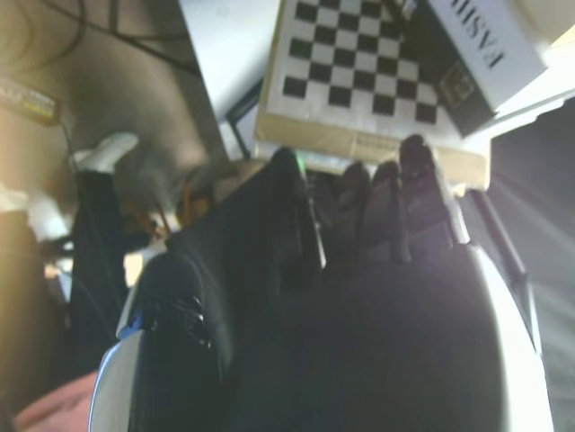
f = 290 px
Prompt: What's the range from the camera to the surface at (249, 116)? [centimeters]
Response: ~47.7 centimeters.

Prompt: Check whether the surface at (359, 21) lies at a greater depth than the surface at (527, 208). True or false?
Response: False.

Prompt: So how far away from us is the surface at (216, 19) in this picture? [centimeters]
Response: ~32.4 centimeters.

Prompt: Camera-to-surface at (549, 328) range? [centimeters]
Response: ~72.6 centimeters.

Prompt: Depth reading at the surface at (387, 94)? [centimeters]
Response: ~20.2 centimeters.

